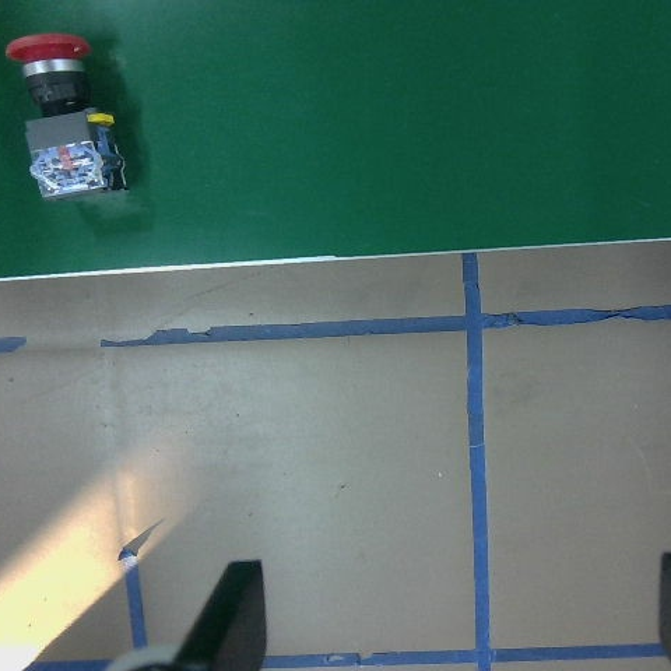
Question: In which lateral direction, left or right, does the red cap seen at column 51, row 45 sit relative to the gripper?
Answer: left

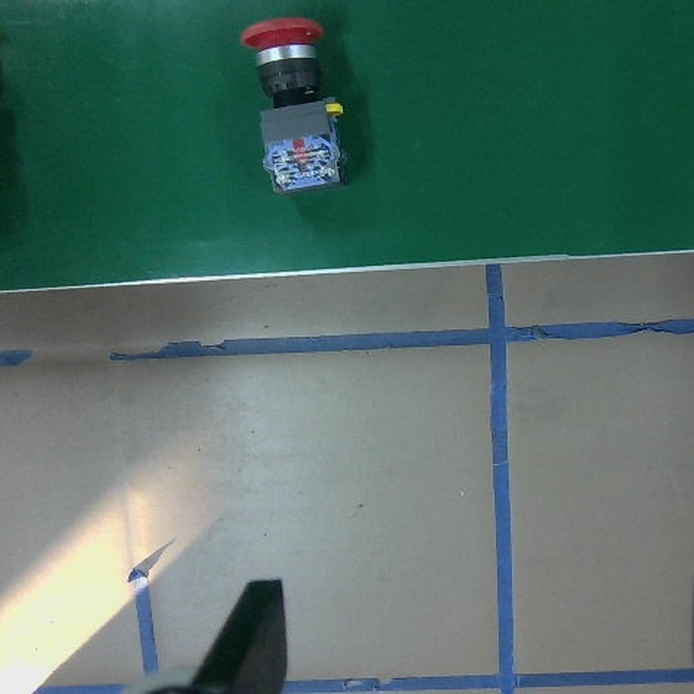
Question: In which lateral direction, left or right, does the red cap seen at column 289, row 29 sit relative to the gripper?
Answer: left

